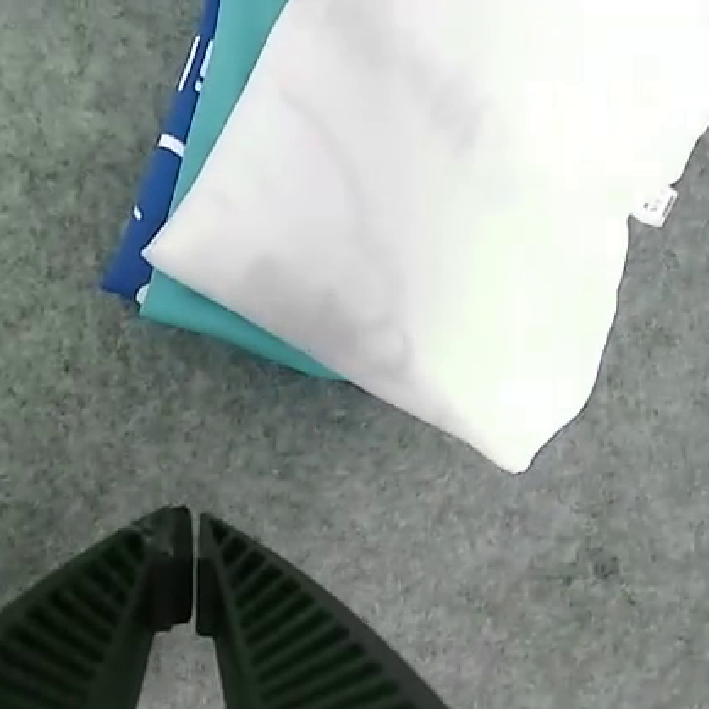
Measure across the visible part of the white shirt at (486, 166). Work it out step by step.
True size: about 13.0 cm
Opposite edges: (267, 43), (625, 244)
Size in the image = sqrt((625 - 267)^2 + (244 - 43)^2) = 411 px
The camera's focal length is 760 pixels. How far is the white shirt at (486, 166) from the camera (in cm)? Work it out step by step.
Depth = focal length * true size / size in the image = 760 * 13.0 / 411 = 24.0 cm
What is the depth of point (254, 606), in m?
0.11
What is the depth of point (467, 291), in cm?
23.4
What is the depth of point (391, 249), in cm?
23.2
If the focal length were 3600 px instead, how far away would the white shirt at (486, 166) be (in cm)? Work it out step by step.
Depth = focal length * true size / size in the image = 3600 * 13.0 / 411 = 113.9 cm
